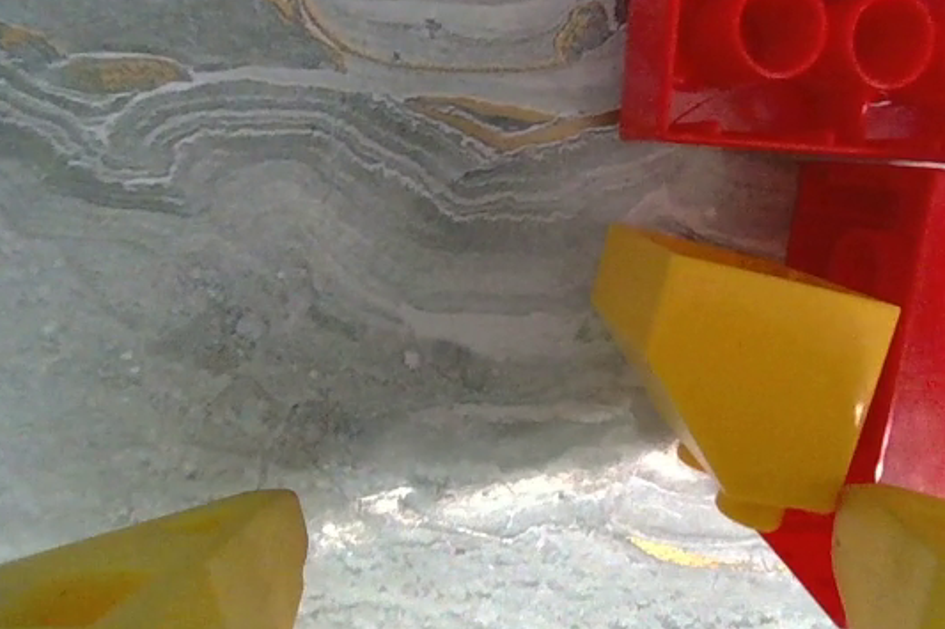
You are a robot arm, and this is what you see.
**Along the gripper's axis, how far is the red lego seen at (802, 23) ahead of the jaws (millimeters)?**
roughly 26 millimeters

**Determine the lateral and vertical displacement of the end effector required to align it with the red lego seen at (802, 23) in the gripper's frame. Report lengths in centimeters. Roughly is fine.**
right by 3 centimeters; up by 6 centimeters

